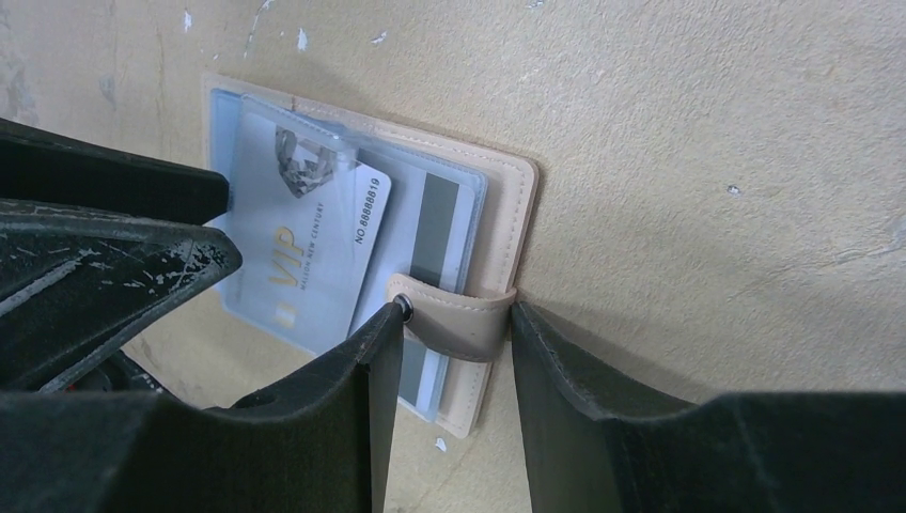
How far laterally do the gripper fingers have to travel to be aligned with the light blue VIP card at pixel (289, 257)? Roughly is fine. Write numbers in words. sixty-five millimetres to the left
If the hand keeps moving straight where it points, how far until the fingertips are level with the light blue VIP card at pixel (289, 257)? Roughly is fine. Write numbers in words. thirty-two millimetres
